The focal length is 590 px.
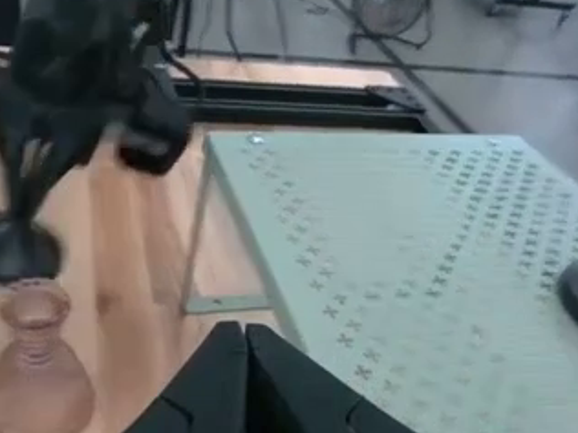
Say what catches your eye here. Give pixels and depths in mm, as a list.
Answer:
- pink holder (39, 371): 315 mm

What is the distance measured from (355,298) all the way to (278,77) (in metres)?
0.605

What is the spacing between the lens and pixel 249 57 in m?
3.033

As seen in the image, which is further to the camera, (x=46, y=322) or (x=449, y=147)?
(x=449, y=147)

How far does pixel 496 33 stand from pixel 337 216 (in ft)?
13.622

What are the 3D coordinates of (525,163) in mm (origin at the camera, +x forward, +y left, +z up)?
(417, -150, 33)

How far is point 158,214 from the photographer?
530 millimetres

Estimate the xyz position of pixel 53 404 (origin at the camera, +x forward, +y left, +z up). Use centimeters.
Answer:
(32.3, 13.6, -11.0)

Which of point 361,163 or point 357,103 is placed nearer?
point 361,163

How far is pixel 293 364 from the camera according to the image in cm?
8.5

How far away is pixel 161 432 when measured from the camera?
63mm

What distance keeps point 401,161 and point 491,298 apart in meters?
0.116

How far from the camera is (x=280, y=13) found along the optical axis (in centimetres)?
363.1

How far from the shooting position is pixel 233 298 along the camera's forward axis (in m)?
0.463

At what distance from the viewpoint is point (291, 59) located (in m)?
3.125

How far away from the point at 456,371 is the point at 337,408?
0.191 meters

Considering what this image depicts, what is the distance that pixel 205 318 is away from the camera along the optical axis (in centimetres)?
44.2

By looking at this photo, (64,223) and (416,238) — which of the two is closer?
(416,238)
